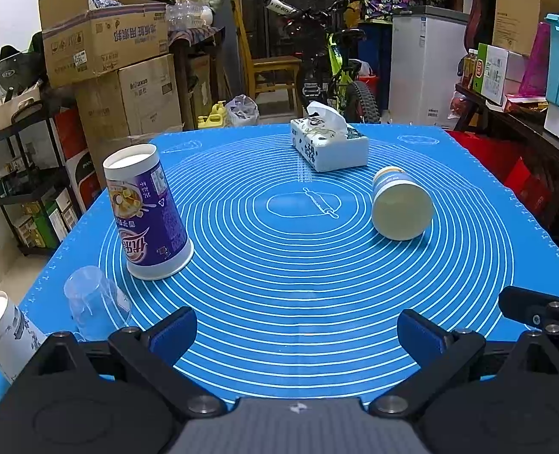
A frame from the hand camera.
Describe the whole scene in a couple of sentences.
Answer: A black two-fingered gripper faces a table covered in blue with a pattern of concentric rings. On it are a tall purple cup, a clear cup, a tissue box and a whitish cup, with another printed white cup at the left edge. Behind the table is a cluttered room with cardboard boxes, a wooden chair and a green bike.
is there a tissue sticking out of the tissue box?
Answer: yes, one is pulled up
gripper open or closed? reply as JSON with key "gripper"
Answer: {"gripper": "open"}
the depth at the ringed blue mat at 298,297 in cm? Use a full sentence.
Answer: Seen from the camera, the ringed blue mat at 298,297 lies at a depth of 28.3 centimeters.
